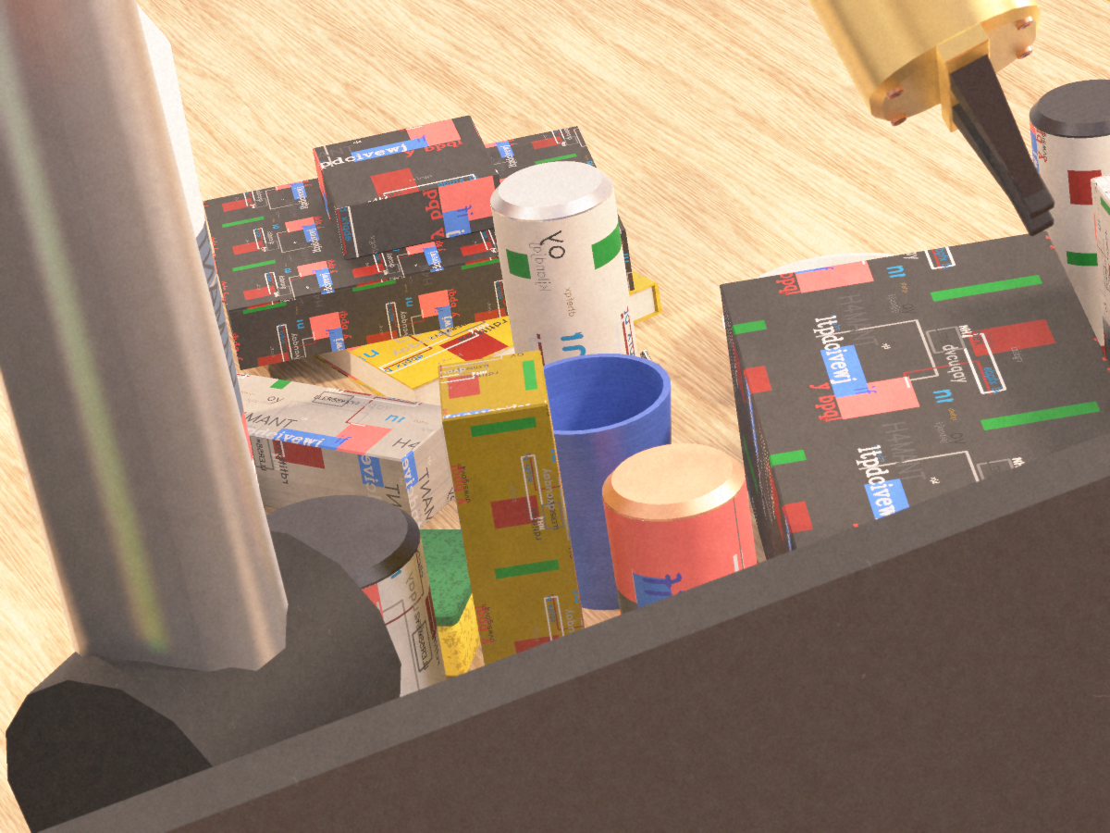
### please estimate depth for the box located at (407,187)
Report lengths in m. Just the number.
1.87

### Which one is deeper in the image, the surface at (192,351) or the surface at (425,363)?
surface at (425,363)

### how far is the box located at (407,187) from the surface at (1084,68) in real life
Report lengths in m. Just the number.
0.40

